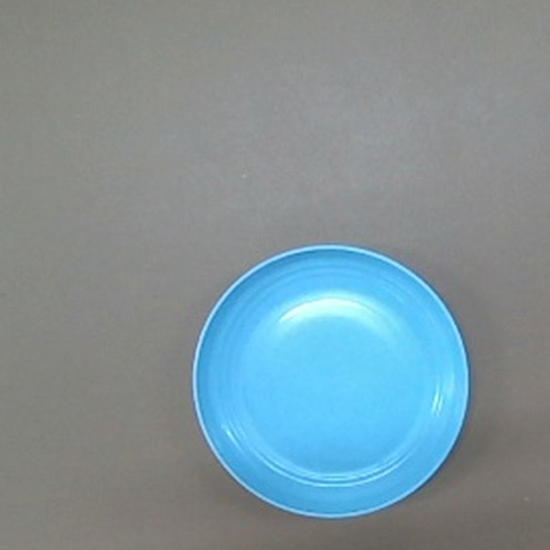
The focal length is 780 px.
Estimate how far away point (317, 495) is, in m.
0.57
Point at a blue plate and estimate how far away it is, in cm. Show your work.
Pixel: (329, 361)
Edge pixels: (194, 381), (467, 381)
Apparent span = 467 − 194 = 273 px
True span ≈ 19.6 cm
Depth = focal length × true span ÷ apparent span = 780 × 19.6 ÷ 273 = 56.0 cm
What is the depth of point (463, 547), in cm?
59.6
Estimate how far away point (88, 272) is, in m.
0.57
